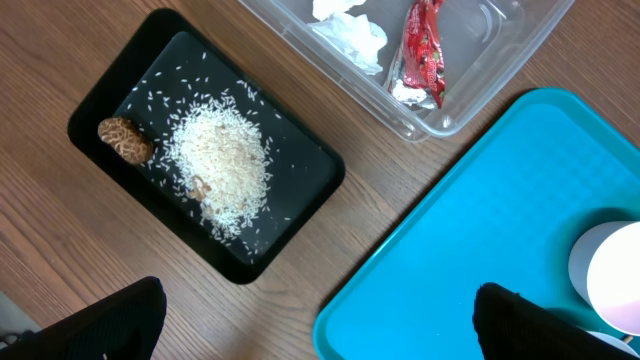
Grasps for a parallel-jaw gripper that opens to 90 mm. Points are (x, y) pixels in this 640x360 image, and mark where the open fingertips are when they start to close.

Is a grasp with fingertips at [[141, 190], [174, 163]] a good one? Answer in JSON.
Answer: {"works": false, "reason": "misses"}

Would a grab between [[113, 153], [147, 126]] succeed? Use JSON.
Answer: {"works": true}

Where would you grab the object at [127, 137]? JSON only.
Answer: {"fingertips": [[115, 155], [147, 124]]}

